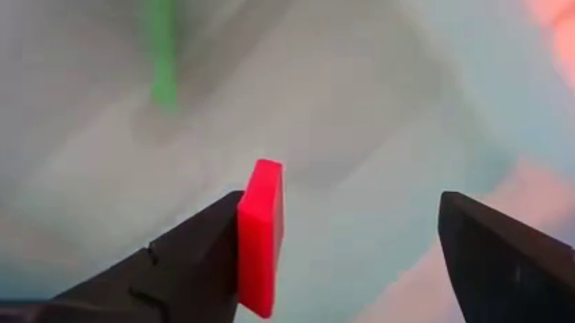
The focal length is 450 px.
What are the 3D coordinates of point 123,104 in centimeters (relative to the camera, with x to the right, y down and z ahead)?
(-5.9, -2.1, 16.4)

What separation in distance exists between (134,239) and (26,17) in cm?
9.6

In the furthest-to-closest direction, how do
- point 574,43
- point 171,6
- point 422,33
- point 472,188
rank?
point 472,188 → point 574,43 → point 422,33 → point 171,6

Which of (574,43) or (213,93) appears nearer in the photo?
(213,93)

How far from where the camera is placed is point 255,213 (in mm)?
88

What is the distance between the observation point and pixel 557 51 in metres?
0.200

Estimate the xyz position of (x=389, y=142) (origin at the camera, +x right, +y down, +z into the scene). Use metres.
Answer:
(0.046, -0.009, 0.201)

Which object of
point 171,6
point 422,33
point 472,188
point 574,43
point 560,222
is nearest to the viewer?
point 171,6

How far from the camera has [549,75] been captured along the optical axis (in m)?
0.206

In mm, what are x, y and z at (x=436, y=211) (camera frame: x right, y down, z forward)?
(78, 26, 230)

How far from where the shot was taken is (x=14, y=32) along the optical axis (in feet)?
0.472

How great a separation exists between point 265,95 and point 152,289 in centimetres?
12.1

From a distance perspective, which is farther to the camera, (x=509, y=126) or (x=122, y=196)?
(x=509, y=126)

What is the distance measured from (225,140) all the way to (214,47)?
1.50 inches

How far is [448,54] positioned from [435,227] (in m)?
0.095

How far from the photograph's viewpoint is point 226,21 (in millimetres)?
157

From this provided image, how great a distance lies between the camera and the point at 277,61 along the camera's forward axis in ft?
0.555

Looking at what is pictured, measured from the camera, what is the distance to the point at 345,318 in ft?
0.821

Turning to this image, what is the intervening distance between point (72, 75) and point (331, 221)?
12.7 centimetres

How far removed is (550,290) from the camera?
0.217ft

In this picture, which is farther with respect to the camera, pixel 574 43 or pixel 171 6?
pixel 574 43

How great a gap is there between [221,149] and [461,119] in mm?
111

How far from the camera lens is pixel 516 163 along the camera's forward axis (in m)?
0.230
